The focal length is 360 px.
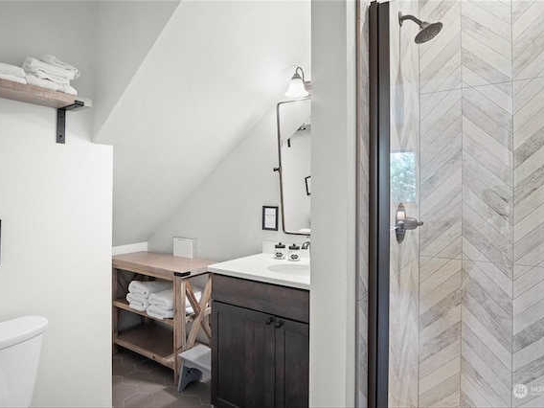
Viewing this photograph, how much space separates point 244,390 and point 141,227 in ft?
5.52

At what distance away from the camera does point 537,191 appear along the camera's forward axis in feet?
4.37

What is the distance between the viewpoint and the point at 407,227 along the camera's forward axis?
4.41 ft

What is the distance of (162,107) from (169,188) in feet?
2.76

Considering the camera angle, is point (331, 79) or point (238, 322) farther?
point (238, 322)

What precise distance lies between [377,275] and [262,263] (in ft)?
3.61

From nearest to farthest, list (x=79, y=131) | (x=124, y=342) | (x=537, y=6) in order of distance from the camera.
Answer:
(x=537, y=6) < (x=79, y=131) < (x=124, y=342)

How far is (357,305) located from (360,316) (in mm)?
38

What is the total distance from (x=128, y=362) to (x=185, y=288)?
2.88 feet

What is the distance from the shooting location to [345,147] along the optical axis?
1.05 meters

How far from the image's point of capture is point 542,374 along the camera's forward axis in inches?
53.6

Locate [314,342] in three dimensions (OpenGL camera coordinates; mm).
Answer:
(137, -444, -1151)

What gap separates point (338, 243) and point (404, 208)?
376 millimetres

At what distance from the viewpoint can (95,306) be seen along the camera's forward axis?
1950 mm

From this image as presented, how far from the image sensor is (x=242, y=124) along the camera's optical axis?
2.46m

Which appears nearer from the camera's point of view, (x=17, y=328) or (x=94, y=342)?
(x=17, y=328)

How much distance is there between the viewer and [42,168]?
5.61 ft

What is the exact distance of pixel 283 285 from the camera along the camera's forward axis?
1687 millimetres

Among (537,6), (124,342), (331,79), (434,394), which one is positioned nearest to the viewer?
(331,79)

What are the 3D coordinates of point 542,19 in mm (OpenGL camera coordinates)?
(1002, 683, -1315)

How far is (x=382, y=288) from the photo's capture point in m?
1.09

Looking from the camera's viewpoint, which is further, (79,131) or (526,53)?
(79,131)

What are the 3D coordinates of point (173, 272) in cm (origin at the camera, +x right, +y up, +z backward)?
(-66, -46, -243)
